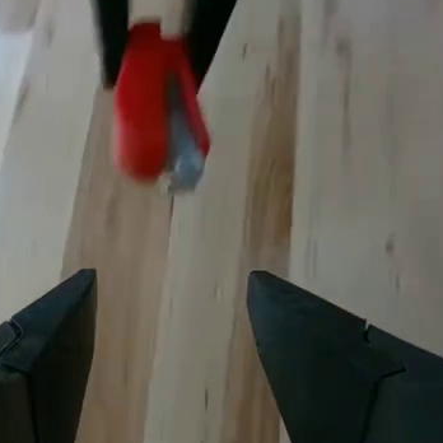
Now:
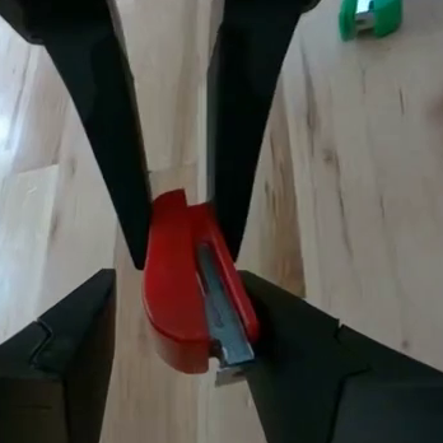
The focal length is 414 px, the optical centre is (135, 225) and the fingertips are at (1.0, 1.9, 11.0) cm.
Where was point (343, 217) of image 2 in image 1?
[346, 108]
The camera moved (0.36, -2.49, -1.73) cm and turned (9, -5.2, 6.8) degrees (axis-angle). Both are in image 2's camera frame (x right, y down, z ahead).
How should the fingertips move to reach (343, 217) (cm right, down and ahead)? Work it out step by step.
Match in image 1: (346, 108)
Lens distortion: small
With the camera's turn undone = (346, 108) rotated by (-9, 5.2, -6.8) degrees = (375, 145)
Disparity in y = 145 − 217 = -72 px
Pixels from centre = 145 − 225 = -80 px
Depth = (focal length × move down − pixels from centre × move ahead) ÷ disparity = (414 × (-2.49) − (-80) × (-1.73)) ÷ (-72) = (-1030.86 − 138.4) ÷ (-72) = -1169.26 ÷ (-72) = 16.2 cm
Right of the camera = (x − centre x) × depth ÷ focal length = (343 − 135) × 16.2 ÷ 414 = 8.1 cm
Down from the camera = (y − centre y) × depth ÷ focal length = (217 − 225) × 16.2 ÷ 414 = -0.3 cm
Offset = (right, down, depth) − fingertips = (8.1, -0.3, 16.2) − (1.0, 1.9, 11.0) = (7.1, -2.2, 5.2) cm
Between the fingers? no
